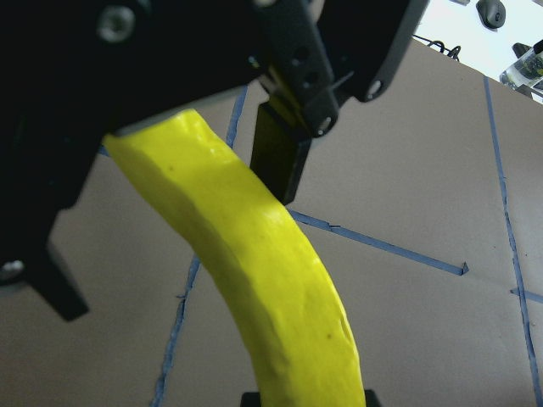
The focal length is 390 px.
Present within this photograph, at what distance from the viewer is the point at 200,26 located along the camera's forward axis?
0.076 m

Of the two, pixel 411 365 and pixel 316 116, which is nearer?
pixel 316 116

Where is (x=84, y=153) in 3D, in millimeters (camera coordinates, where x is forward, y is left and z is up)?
(87, 42, 11)

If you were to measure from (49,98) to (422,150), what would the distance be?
0.520 m

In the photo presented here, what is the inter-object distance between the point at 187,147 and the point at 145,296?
0.223 m

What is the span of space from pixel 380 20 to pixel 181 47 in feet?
0.212

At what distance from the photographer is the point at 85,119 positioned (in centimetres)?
8.0

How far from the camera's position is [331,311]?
123mm

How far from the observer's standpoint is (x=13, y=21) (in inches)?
2.46

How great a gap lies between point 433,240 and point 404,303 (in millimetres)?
98

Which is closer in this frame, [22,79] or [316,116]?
[22,79]

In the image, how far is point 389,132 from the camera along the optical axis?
519 millimetres

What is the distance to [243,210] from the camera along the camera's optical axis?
0.412ft

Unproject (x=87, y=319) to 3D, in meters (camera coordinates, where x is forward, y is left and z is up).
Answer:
(0.293, 0.138, -0.088)

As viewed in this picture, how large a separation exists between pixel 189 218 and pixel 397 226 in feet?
1.218

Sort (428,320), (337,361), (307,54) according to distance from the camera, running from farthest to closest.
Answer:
(428,320), (337,361), (307,54)

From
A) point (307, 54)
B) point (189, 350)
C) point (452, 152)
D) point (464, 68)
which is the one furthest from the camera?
point (464, 68)

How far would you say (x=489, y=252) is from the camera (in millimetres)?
489

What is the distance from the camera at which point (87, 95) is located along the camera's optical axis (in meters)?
0.076

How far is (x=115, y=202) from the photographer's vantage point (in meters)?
0.340

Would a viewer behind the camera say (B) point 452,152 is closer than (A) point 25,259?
No

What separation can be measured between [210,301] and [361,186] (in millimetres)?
224

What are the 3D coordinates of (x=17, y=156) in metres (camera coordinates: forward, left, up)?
(0.079, 0.051, 0.009)
